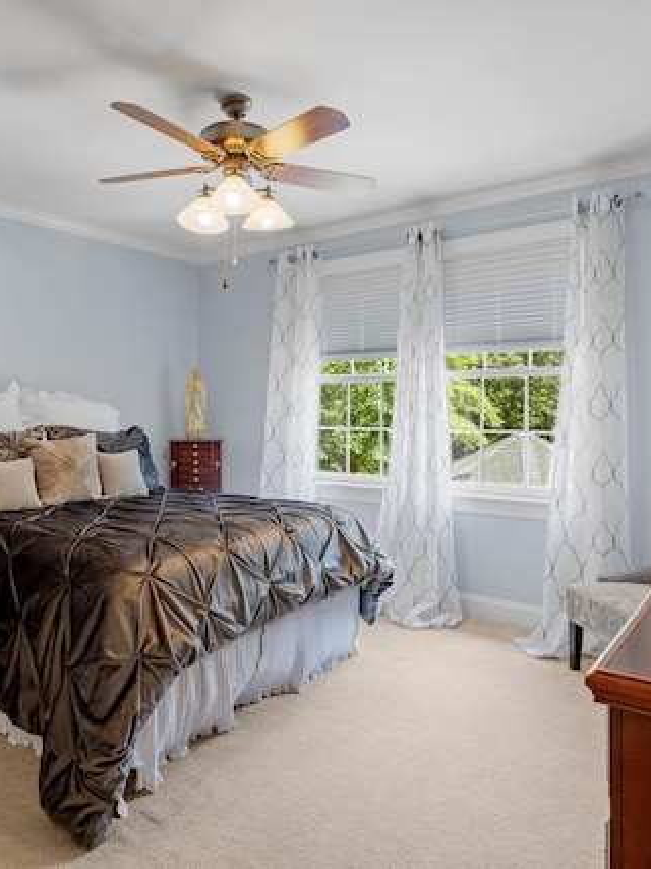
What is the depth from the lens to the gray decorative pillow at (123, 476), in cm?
362.5
